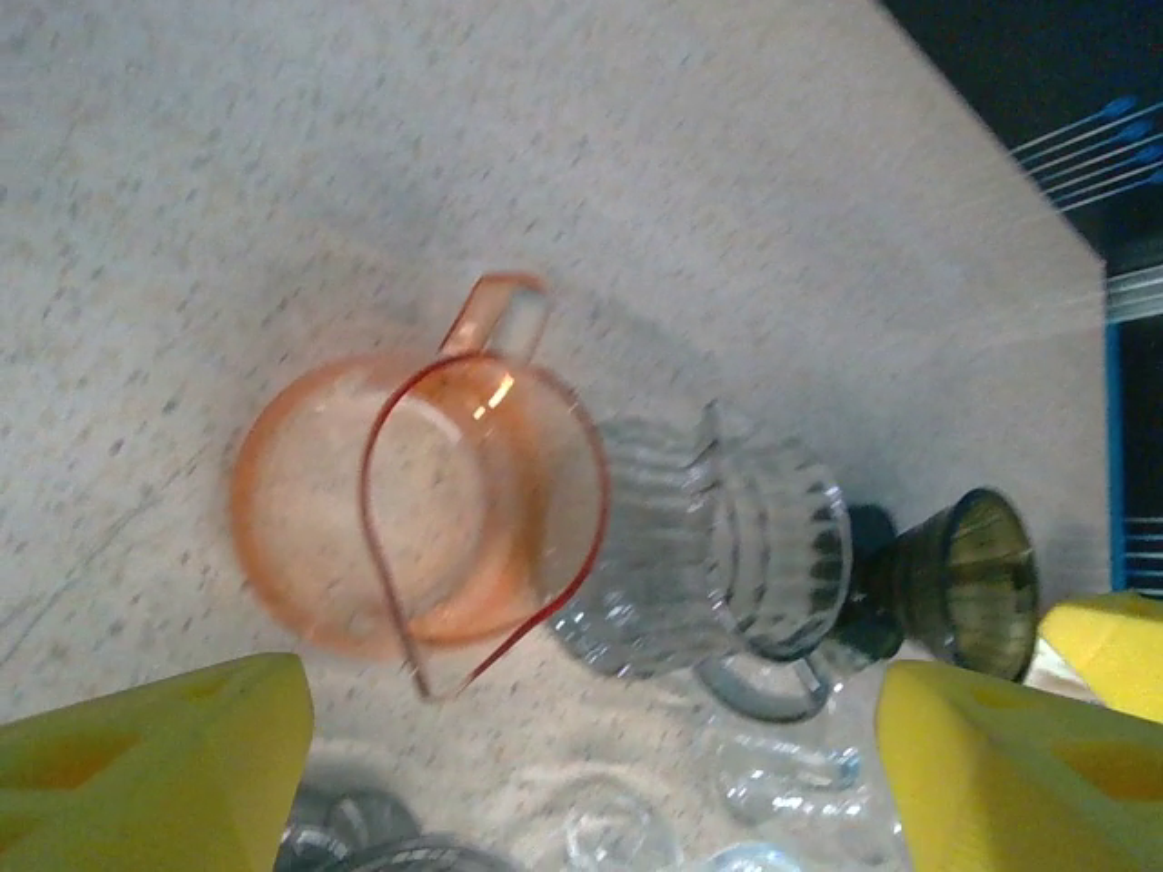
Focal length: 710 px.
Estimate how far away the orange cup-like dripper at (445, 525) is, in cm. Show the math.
Physical span ≈ 12.5 cm
Opposite edges: (353, 359), (511, 645)
Span in pixels = sqrt((511 - 353)^2 + (645 - 359)^2) = 327 px
Distance from the camera = focal length * physical span / span in pixels = 710 * 12.5 / 327 = 27.1 cm
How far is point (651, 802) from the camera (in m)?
0.314
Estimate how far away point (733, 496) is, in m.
0.282
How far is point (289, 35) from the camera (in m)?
0.256
